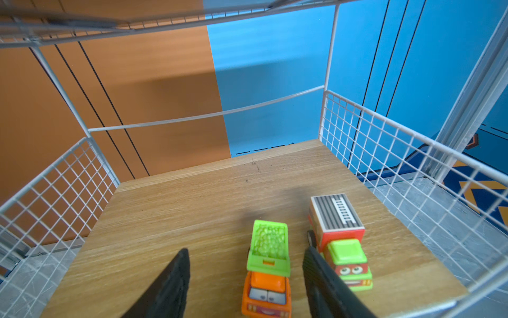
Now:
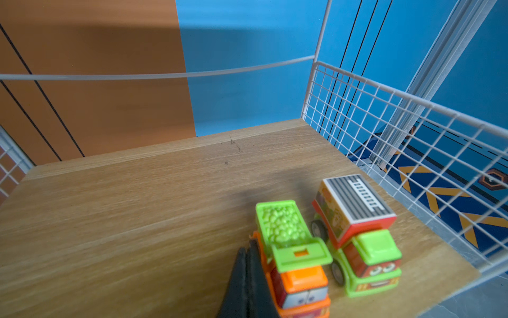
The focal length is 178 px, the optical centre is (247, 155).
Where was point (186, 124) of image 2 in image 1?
[222, 145]
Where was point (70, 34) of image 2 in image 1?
[142, 88]
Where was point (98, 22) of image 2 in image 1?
[159, 76]
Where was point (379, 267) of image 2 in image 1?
[347, 268]
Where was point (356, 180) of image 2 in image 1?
[339, 198]
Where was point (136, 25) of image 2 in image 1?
[184, 74]
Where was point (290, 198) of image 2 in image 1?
[293, 213]
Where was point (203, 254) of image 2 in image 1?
[223, 249]
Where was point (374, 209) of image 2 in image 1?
[346, 222]
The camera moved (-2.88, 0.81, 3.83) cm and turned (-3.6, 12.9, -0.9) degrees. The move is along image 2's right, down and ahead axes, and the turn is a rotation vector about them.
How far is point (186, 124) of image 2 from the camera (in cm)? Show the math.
In image 1: (222, 145)
Lens distortion: small
Corrected for the turn = (222, 145) rotated by (3.6, -12.9, 0.9) degrees = (179, 132)
Parallax in y = 132 - 124 = 8 px, too small to triangulate
Estimated depth ~ 35.6 cm
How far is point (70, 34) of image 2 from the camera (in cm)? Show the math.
In image 1: (142, 88)
Lens distortion: small, but non-square pixels can throw off triangulation
Estimated depth ~ 23.3 cm
